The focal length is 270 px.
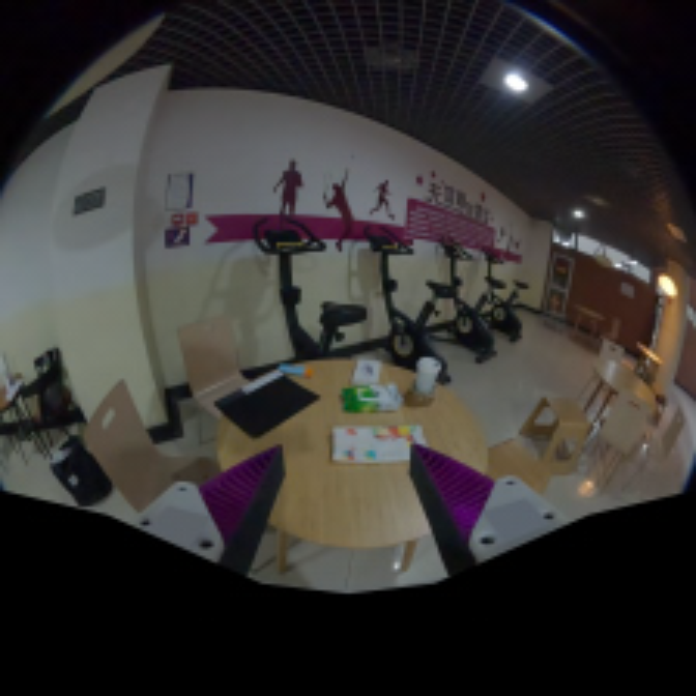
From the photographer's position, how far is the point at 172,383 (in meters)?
2.045

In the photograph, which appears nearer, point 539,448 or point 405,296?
point 539,448

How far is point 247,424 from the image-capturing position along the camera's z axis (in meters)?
0.805

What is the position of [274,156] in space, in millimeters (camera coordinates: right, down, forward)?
(-608, -1577, 1787)

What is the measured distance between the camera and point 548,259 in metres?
5.503

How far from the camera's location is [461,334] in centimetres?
356.4

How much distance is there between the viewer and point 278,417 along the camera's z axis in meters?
0.859

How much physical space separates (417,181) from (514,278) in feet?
14.580

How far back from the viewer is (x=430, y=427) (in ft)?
2.881

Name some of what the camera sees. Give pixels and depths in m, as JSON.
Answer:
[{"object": "round wooden tabletop", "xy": [312, 467], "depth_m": 0.687}, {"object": "dark towel", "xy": [268, 402], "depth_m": 0.927}]

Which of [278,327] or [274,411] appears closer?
[274,411]

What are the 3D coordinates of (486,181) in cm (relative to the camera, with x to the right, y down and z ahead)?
(242.9, -290.7, 365.6)

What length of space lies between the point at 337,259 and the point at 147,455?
2350mm

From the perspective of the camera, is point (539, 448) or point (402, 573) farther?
point (539, 448)

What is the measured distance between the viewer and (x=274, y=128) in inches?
64.88

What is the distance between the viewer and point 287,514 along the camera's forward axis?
0.537 metres

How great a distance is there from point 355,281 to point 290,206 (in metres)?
1.099

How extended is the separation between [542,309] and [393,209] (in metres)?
5.891
